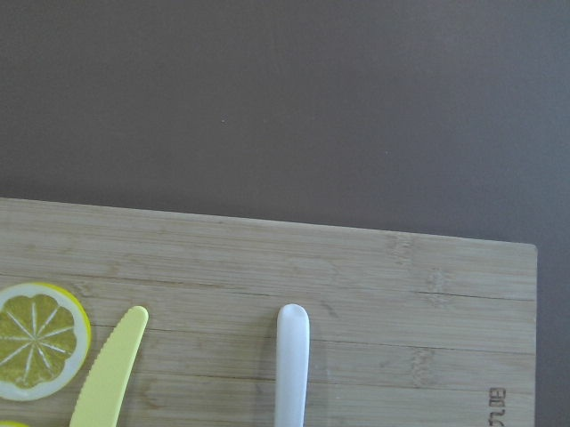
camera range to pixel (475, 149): 27 cm
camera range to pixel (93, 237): 22 cm
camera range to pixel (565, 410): 25 cm
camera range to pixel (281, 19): 26 cm
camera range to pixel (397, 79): 26 cm
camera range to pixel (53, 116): 24 cm
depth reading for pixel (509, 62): 27 cm
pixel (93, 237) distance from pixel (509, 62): 28 cm
